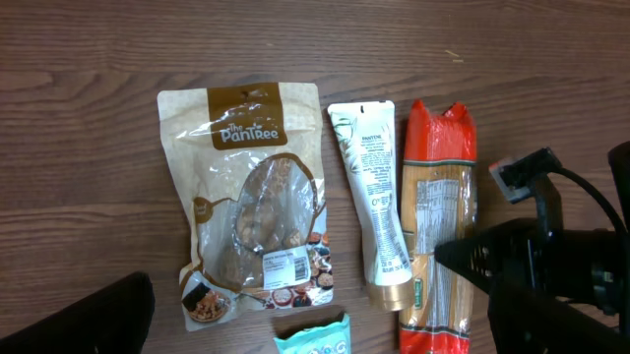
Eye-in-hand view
<question>If the image is revealed gradually from the bottom up, which of the package at column 241, row 132 or the printed white label at column 285, row 264 appears last?</question>
<answer>The package.</answer>
<question>Is the printed white label at column 285, row 264 less likely than the package at column 241, row 132 to fit entirely within the robot hand?</question>
<answer>No.</answer>
<question>Would placing the printed white label at column 285, row 264 require more free space than placing the package at column 241, row 132?</question>
<answer>No.</answer>
<question>If something is placed just left of the package at column 241, row 132 in the picture, is it on the side of the package at column 241, row 132 that faces the gold cap at column 392, row 298?</question>
<answer>No.</answer>
<question>A curtain drawn across the picture starting from the left side would cover which first, the gold cap at column 392, row 298 or the package at column 241, row 132?</question>
<answer>The package.</answer>
